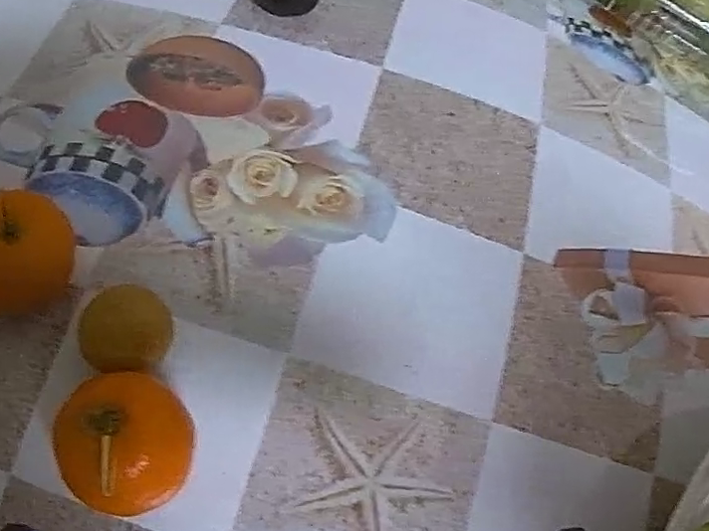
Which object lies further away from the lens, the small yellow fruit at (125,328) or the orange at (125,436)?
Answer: the small yellow fruit
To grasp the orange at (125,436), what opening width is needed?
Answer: roughly 3.6 centimeters
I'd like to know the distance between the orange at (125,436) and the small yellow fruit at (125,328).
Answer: roughly 3.5 centimeters
